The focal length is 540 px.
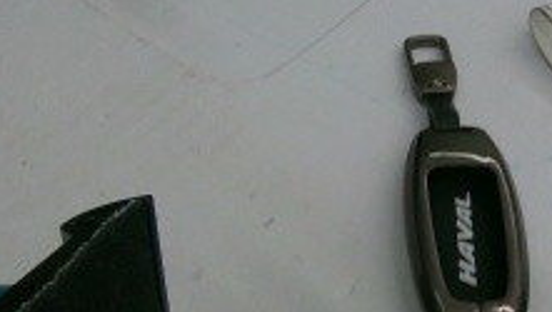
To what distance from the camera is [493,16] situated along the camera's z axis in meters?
0.27

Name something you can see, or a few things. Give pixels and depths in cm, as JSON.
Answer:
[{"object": "glossy dark key fob", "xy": [465, 235], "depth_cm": 17.4}]

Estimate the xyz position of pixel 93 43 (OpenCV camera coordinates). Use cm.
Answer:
(-8.9, -5.5, 29.2)

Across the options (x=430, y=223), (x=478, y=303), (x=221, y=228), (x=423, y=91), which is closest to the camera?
(x=478, y=303)

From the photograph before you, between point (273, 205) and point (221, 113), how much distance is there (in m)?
0.06

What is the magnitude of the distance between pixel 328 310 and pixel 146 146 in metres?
0.11

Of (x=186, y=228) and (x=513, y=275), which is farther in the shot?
(x=186, y=228)

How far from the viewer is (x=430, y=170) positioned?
0.19m

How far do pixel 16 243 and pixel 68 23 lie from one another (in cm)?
13.3

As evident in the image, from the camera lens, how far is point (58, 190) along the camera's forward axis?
23.4cm

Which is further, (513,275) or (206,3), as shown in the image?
(206,3)

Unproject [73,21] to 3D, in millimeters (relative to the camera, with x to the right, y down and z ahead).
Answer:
(-103, -69, 307)

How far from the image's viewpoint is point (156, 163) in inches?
9.29

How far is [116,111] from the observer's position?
10.19 inches

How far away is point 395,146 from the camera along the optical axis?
223 millimetres

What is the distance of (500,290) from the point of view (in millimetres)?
159

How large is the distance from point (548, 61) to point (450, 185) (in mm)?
97

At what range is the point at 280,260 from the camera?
0.20 m
